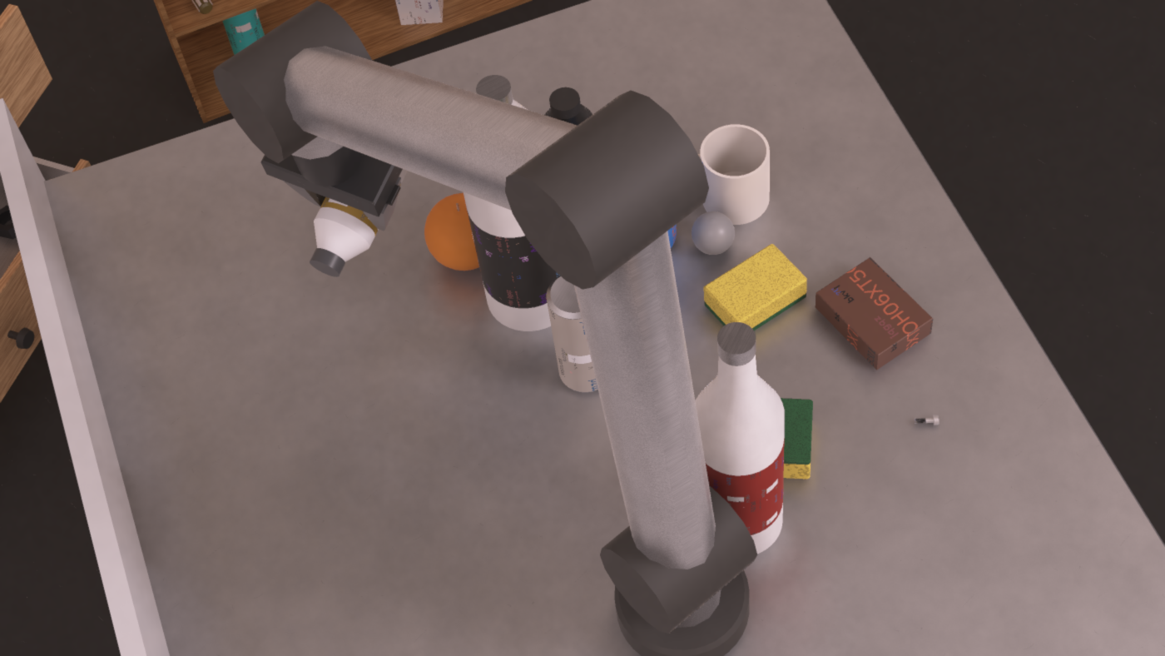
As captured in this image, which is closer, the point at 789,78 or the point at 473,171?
the point at 473,171

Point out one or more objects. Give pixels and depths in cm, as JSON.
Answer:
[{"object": "box", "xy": [874, 313], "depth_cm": 179.1}, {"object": "mug", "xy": [736, 172], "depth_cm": 192.6}]

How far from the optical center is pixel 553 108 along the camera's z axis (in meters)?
1.840

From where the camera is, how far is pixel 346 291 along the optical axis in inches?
74.33

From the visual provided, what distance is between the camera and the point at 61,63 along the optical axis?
293.9cm

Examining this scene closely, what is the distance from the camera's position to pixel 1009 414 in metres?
1.749

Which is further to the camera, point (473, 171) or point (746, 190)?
point (746, 190)

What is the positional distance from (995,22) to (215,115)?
1.183m

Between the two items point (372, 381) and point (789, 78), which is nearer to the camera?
point (372, 381)

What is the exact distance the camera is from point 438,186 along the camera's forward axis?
1952mm

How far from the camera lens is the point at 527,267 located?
1.755m

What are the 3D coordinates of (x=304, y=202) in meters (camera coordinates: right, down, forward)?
(-0.288, -0.130, 1.955)

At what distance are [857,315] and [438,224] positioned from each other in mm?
415

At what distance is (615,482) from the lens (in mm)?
1743

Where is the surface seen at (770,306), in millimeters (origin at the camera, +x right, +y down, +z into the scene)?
(180, -20, 1807)

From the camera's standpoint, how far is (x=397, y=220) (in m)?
1.933

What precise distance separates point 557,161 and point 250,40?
1.755m

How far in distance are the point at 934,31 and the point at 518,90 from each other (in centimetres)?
102.9
